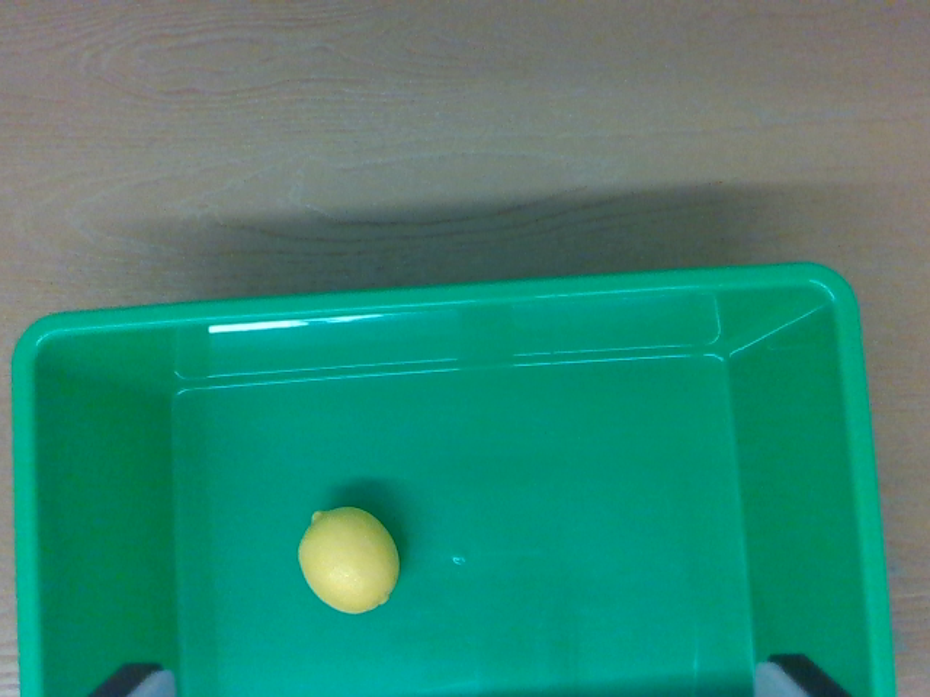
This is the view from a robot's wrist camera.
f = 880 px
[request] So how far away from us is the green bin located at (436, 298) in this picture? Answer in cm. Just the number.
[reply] 42.2
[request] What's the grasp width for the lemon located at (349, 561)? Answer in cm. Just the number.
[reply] 5.9
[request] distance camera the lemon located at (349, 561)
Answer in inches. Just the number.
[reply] 19.2
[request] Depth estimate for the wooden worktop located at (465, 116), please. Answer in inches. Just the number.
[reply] 22.1
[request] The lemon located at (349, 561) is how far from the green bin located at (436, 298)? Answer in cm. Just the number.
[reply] 16.3
